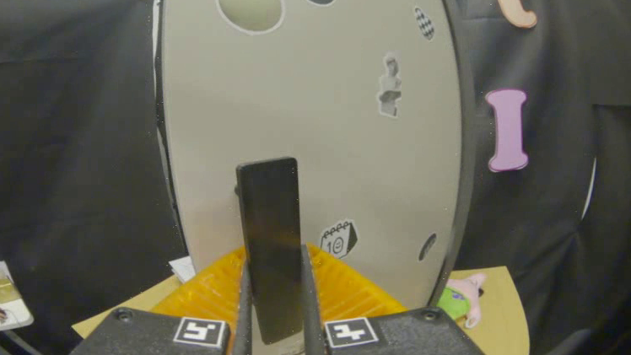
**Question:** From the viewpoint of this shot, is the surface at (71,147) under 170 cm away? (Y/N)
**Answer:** Y

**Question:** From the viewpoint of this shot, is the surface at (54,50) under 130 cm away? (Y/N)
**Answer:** Y

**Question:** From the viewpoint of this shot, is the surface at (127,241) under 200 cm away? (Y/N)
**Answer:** Y

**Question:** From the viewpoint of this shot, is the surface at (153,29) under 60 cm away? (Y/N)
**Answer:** N

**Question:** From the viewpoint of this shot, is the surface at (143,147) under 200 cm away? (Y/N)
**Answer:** Y

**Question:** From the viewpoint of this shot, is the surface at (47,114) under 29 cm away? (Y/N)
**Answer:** N

